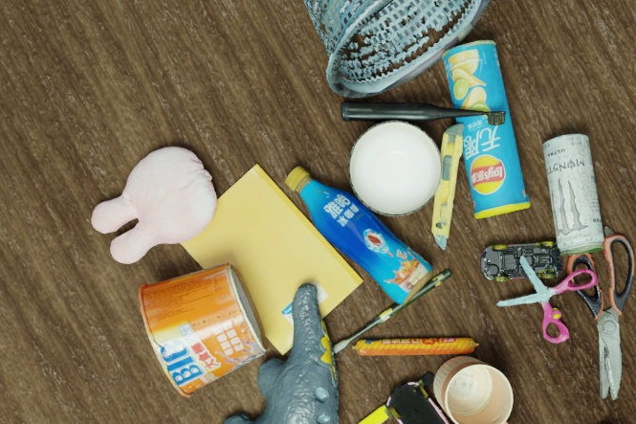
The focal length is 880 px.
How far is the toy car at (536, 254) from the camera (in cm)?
113.1
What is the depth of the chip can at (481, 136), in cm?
110.4
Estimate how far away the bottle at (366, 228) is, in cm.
110.7
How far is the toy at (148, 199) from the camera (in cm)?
110.9
